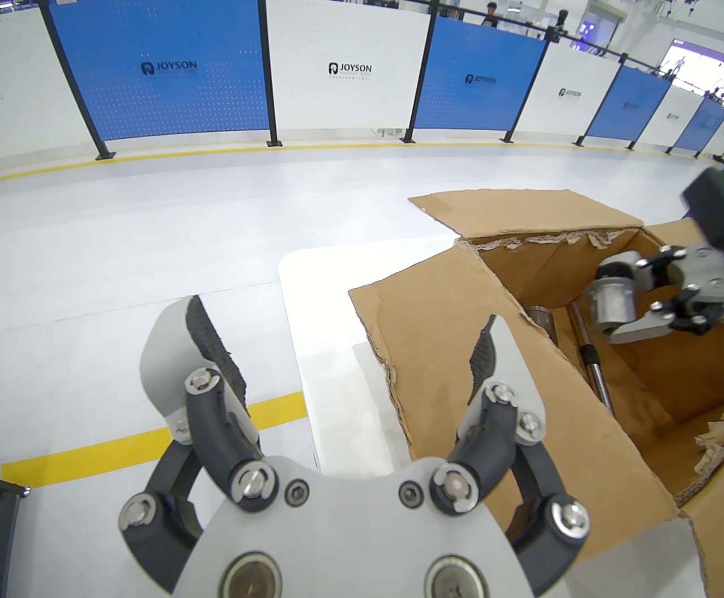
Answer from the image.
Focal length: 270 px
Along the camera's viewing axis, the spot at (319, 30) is 2.03 m out.
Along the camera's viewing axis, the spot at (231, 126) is 2.30 m out.
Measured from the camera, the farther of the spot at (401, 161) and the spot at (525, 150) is the spot at (525, 150).
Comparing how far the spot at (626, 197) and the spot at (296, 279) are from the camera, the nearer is the spot at (296, 279).
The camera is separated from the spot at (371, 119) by 2.67 m.
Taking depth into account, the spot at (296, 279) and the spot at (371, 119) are 2.92 m apart.
